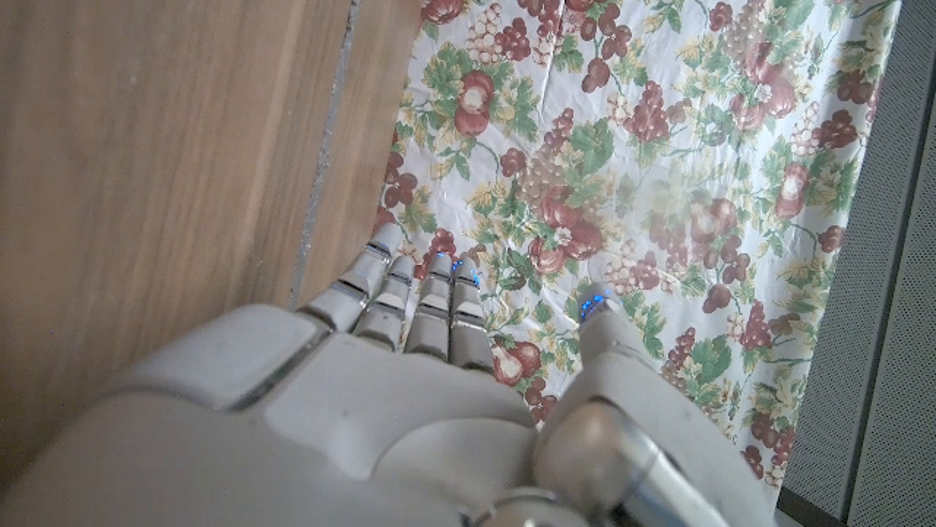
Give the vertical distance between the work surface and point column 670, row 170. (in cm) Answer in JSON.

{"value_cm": 46.1}

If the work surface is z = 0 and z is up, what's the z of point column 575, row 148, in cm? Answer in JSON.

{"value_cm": 29.0}

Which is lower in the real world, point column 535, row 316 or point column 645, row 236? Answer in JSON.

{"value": "point column 535, row 316"}

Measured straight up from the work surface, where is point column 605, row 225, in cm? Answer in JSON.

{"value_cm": 37.0}

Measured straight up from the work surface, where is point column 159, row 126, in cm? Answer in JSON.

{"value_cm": 0.0}

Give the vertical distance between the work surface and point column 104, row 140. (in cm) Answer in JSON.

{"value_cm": 0.0}

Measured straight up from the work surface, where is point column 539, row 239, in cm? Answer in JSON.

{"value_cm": 26.6}

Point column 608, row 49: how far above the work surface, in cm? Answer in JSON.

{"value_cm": 30.5}

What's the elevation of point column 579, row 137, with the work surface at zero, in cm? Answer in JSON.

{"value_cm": 29.2}

